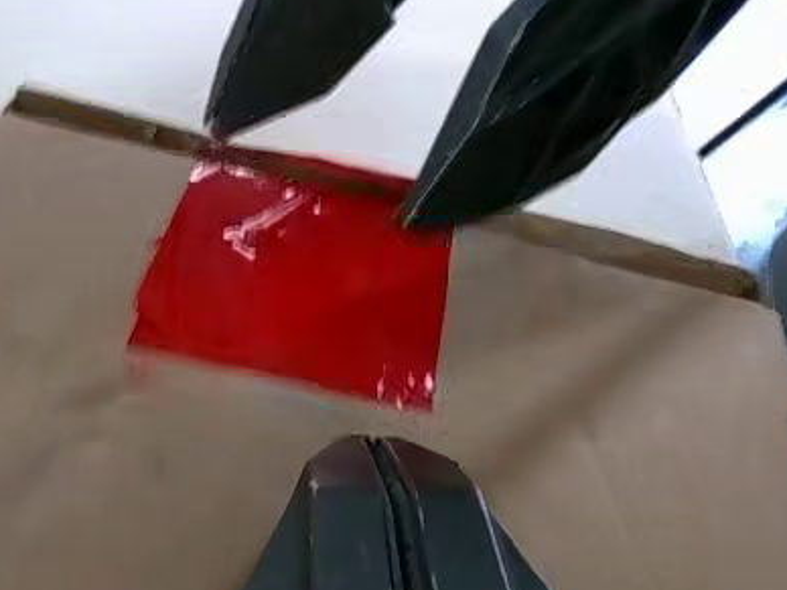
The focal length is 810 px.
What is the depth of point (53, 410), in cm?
10.1
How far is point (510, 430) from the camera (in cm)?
11.0
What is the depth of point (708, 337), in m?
0.126
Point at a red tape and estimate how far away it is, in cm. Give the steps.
Location: (289, 278)
Endpoints: (156, 249), (443, 315)
Size in the image = sqrt((443 - 156)^2 + (315 - 249)^2) = 294 px
True size ≈ 4.5 cm
Depth = focal length * true size / size in the image = 810 * 4.5 / 294 = 12.4 cm
